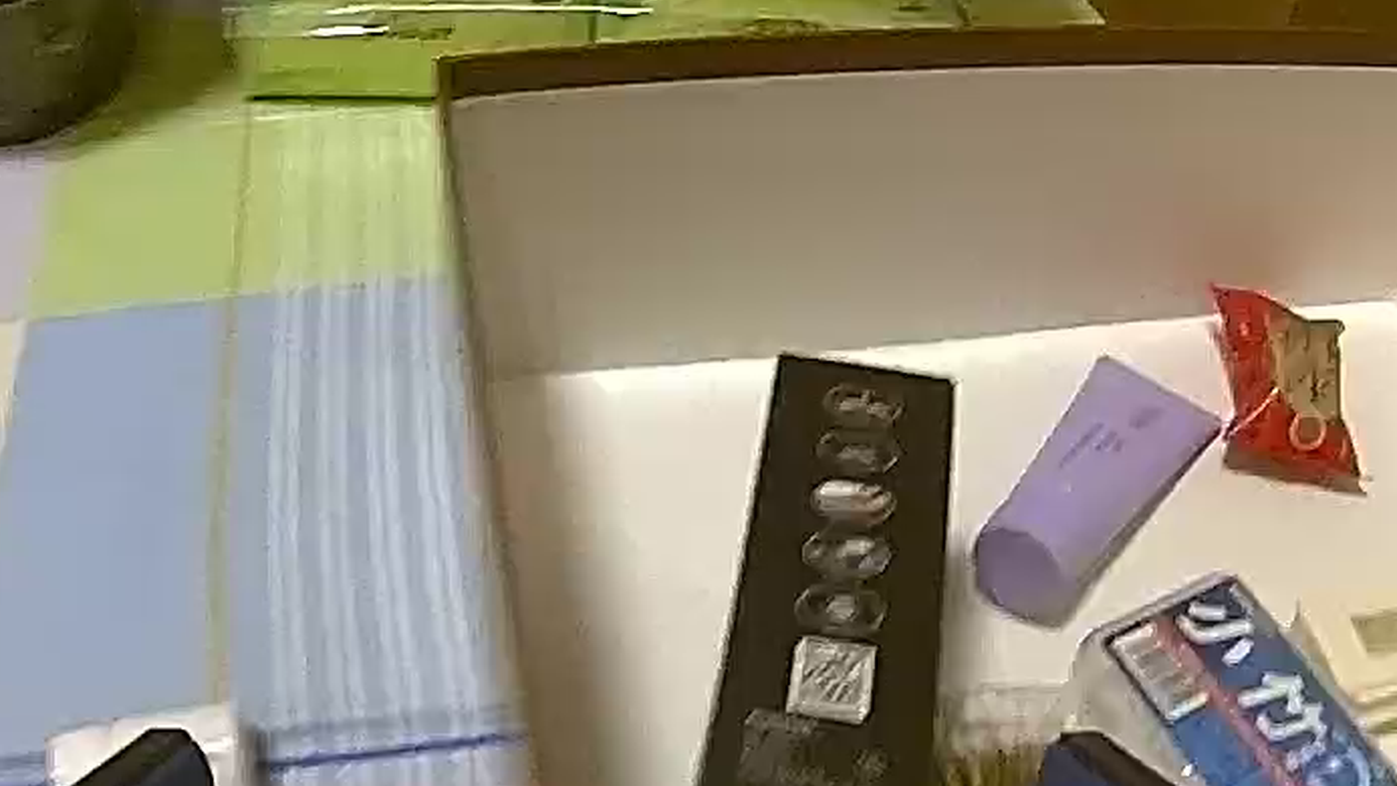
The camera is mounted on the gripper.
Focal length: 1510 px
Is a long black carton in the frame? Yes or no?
yes
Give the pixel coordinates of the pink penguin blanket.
I don't see the pink penguin blanket anywhere in the frame.
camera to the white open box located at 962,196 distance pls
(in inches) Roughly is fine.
Roughly 17 inches from the viewpoint.
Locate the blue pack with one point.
1244,700
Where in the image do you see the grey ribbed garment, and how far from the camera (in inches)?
I don't see any grey ribbed garment in this image.
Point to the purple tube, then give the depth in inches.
1093,488, 16 inches
